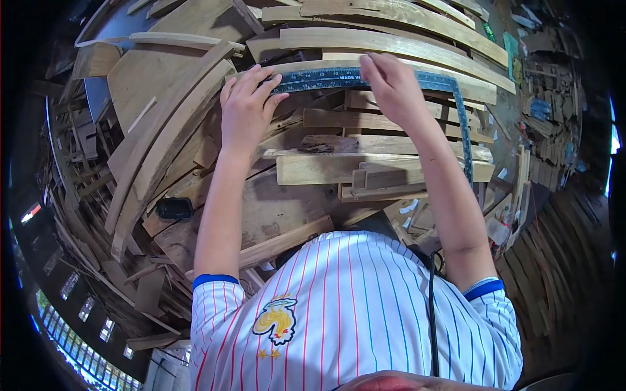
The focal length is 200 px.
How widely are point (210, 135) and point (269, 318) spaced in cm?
36.5

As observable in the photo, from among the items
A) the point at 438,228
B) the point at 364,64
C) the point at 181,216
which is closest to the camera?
the point at 364,64

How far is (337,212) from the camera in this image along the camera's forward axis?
19.46 inches

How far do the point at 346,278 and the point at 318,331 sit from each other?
9.4 cm

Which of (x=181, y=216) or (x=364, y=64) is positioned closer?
(x=364, y=64)

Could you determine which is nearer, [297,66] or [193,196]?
[297,66]

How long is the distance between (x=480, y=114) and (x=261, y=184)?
192.6cm

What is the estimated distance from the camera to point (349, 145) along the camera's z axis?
0.376 meters

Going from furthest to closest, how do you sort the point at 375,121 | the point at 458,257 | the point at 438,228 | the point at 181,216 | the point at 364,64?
the point at 181,216 > the point at 375,121 > the point at 438,228 > the point at 458,257 > the point at 364,64

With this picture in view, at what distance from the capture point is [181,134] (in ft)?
1.082

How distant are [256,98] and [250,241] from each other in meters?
0.353

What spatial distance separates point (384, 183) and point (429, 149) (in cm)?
13.0

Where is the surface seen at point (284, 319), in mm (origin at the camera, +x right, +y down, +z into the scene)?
(-39, 140, 201)

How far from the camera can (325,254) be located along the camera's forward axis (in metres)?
0.337

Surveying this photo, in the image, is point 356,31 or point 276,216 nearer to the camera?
point 356,31

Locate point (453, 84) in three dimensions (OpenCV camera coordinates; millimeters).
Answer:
(309, -264, 329)

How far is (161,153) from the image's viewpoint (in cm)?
33.1

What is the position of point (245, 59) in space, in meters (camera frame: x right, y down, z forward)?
(-0.157, -0.300, 0.335)

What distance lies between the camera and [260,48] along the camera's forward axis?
31.1cm

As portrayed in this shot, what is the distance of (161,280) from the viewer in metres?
1.292

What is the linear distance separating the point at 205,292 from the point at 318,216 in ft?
1.020

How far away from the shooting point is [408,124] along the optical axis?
23.6 cm

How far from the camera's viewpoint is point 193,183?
419mm
